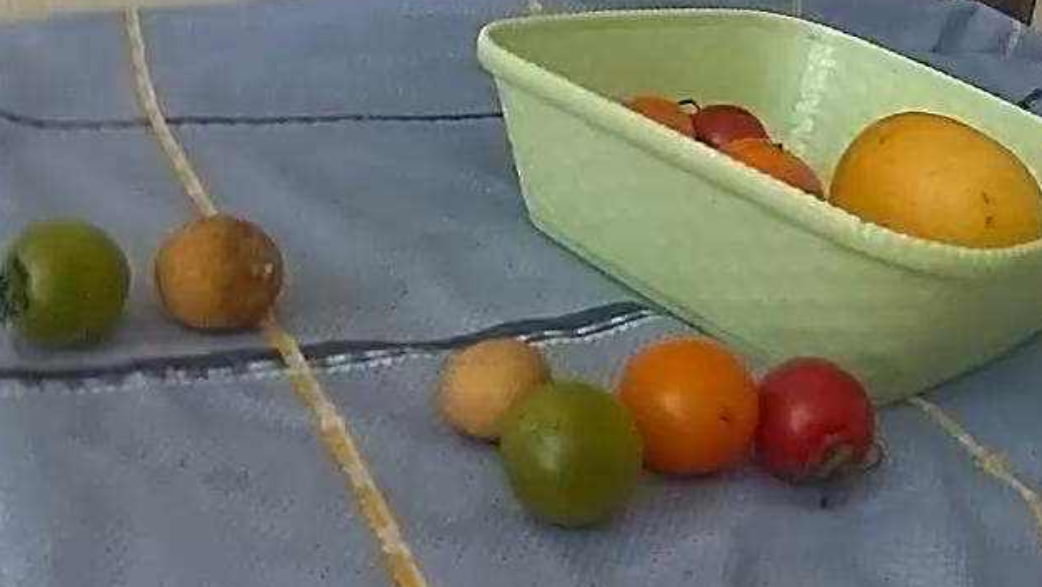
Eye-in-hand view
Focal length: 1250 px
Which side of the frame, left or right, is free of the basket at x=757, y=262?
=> left
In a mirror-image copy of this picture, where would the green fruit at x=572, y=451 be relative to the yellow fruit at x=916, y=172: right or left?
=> right
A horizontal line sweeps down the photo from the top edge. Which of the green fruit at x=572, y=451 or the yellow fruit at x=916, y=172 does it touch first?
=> the yellow fruit
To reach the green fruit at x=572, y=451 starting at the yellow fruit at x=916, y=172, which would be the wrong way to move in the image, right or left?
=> right
